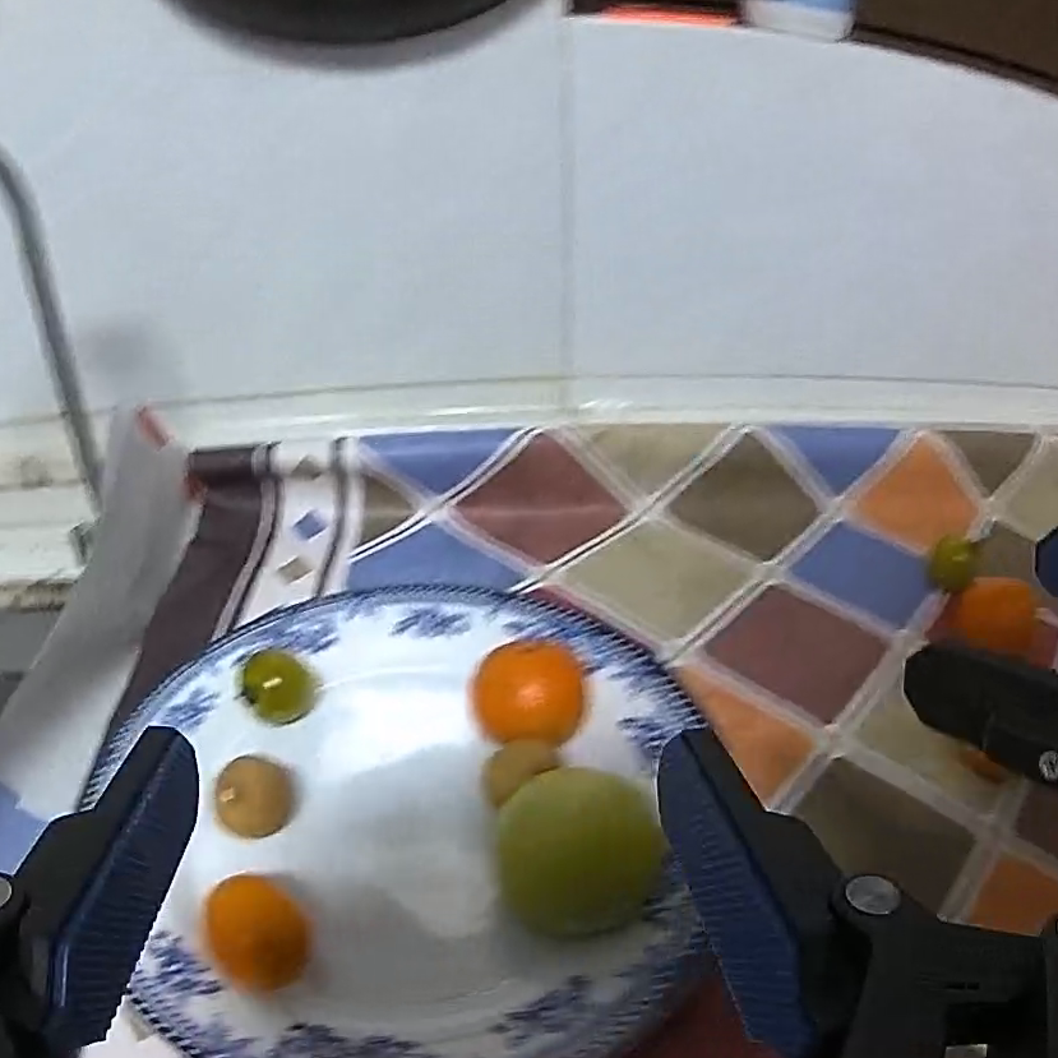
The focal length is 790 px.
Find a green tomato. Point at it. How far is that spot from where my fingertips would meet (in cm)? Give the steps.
Where the fingertips would meet: at (426, 739), depth ≈ 13.1 cm
Green tomato: at (277, 684), depth ≈ 27.2 cm
Forward = object depth - fingertip depth = 27.2 - 13.1 = 14.1 cm
Right of the fingertips ≈ -5.3 cm
Down from the fingertips ≈ 1.8 cm
Distance = √(forward² + right² + down²) = √(14.1² + (-5.3)² + 1.8²) = 15.2 cm
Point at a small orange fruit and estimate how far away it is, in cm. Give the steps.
Location: (525, 684)
Opposite edges: (471, 692), (585, 692)
Size in pixels = 585 - 471 = 114 px
Physical size ≈ 3.8 cm
Depth = focal length · physical size / size in pixels = 790 · 3.8 / 114 = 26.3 cm
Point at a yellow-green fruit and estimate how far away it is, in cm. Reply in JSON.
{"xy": [574, 840], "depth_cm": 19.1}
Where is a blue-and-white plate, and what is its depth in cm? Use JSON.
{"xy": [433, 1007], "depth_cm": 18.3}
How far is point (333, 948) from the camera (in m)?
0.203
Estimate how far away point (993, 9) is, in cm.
30.3
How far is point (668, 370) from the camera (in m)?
0.384
